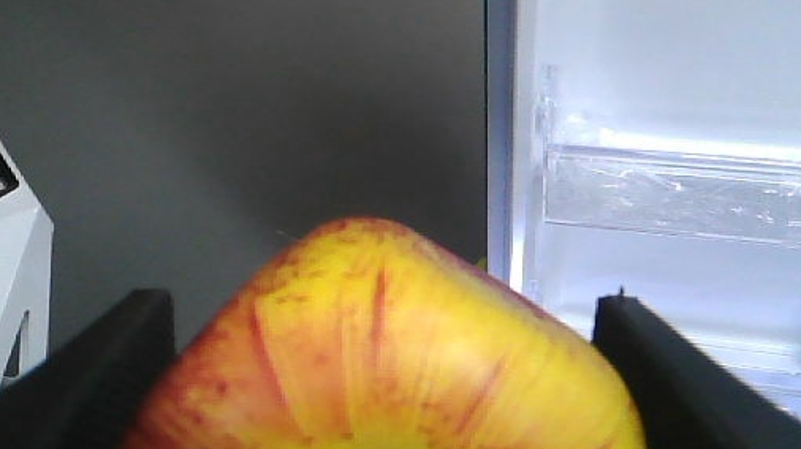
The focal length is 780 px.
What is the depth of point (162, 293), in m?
0.113
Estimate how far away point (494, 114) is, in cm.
59.5
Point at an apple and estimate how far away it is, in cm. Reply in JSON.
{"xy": [377, 403], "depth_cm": 8.3}
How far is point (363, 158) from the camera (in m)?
1.577
